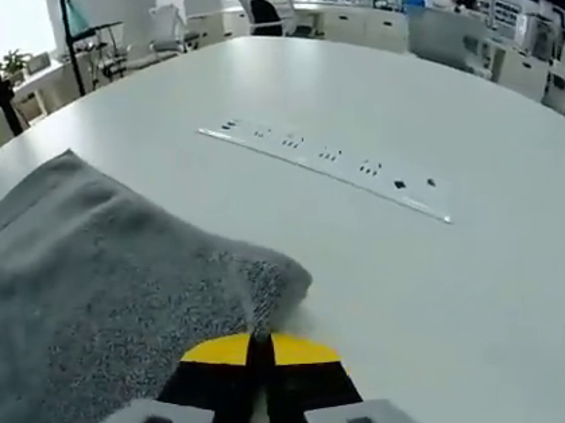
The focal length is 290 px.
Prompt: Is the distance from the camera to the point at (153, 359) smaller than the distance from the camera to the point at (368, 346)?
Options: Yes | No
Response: Yes

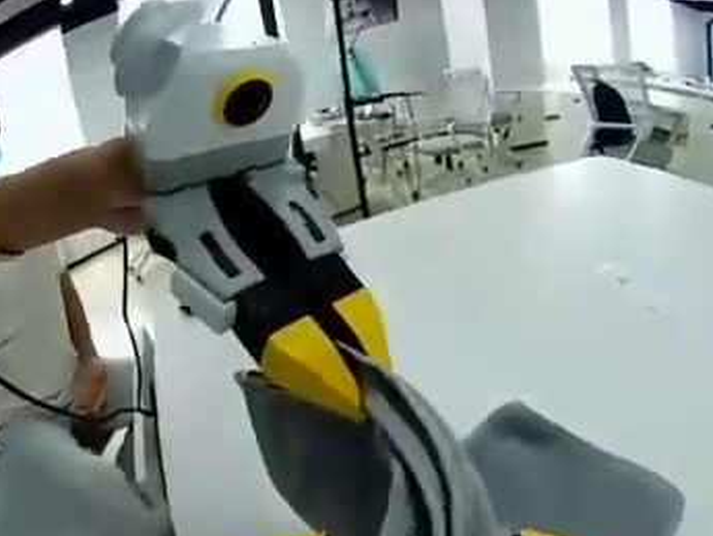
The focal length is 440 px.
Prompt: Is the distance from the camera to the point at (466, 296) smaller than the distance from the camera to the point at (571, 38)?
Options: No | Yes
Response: Yes

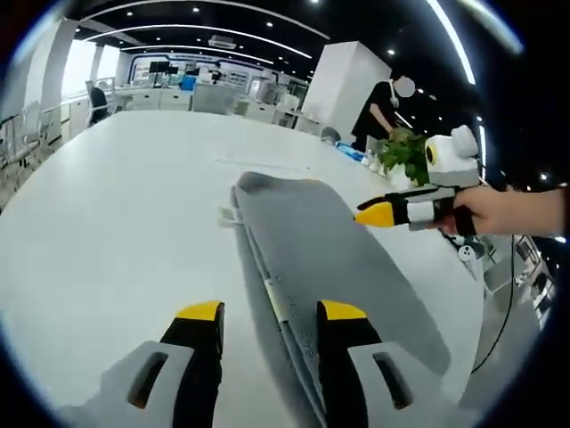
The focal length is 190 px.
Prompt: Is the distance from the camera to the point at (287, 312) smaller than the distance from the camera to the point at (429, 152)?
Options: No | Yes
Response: Yes

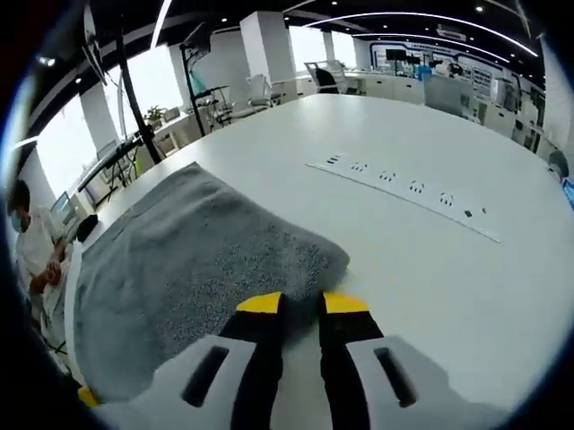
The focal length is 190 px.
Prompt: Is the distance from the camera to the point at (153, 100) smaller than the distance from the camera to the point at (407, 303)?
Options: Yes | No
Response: No

